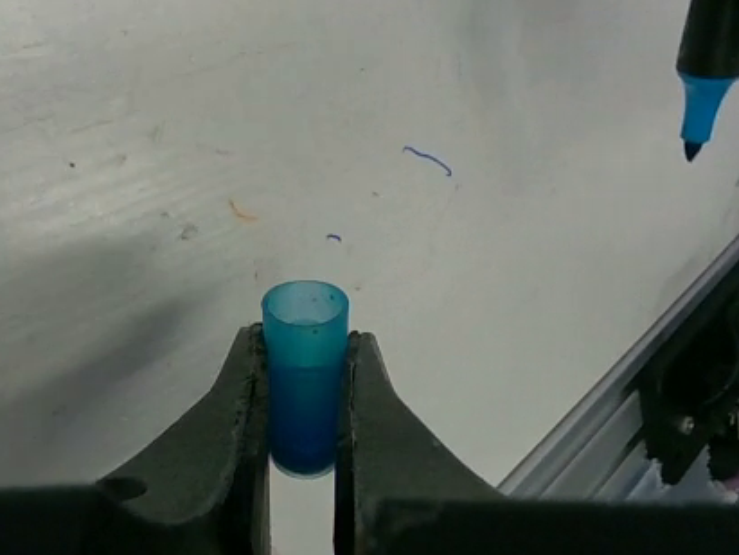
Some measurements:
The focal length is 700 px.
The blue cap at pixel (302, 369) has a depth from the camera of 12.6 centimeters.
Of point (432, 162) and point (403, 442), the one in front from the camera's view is point (403, 442).
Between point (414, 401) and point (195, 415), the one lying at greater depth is point (414, 401).
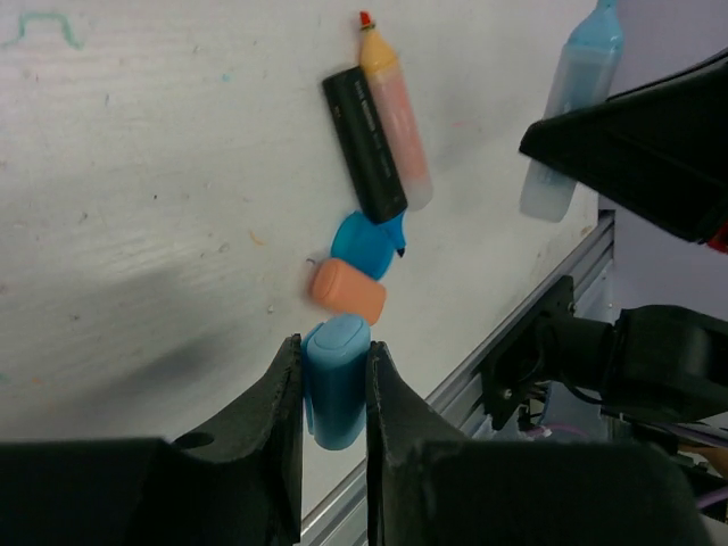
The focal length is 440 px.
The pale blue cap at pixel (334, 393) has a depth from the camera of 12.9 centimeters.
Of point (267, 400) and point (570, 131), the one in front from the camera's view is point (267, 400).
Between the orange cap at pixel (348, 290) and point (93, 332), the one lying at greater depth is the orange cap at pixel (348, 290).
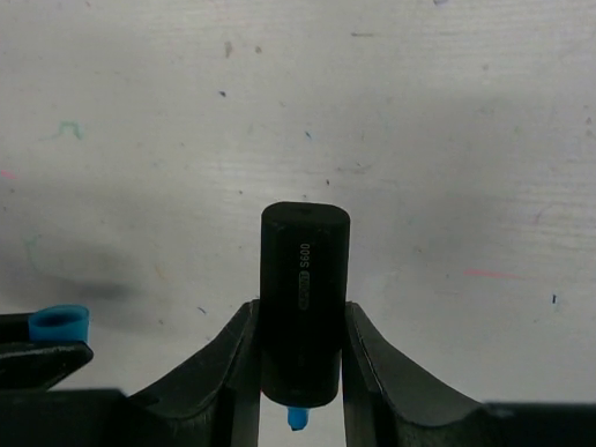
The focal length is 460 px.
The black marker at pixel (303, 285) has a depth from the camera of 12.9 centimeters.
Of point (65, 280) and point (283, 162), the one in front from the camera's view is point (283, 162).
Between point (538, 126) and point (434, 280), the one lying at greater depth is point (434, 280).
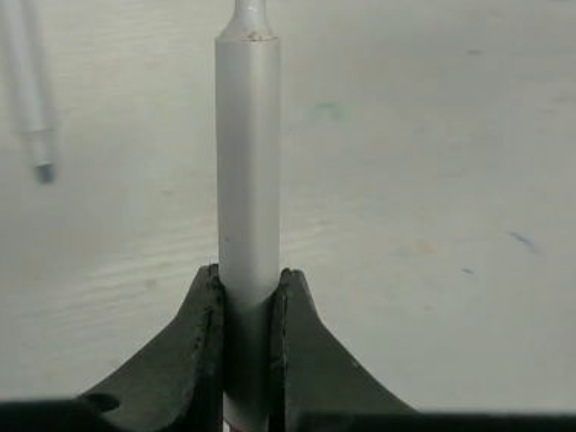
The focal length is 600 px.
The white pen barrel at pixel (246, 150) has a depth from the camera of 11.1 centimeters.
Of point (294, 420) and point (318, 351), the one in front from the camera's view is point (294, 420).
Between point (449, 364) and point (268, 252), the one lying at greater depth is point (449, 364).
